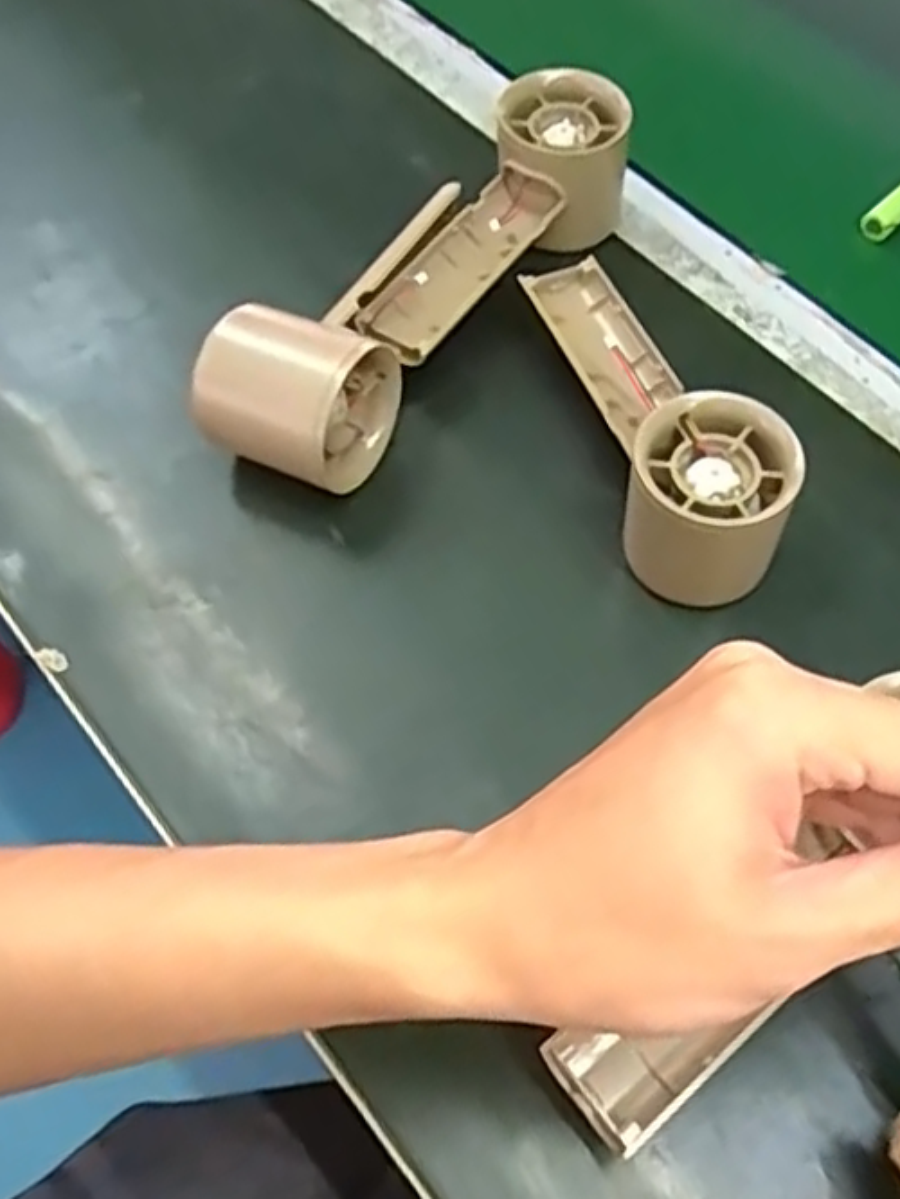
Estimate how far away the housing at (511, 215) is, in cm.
44.4
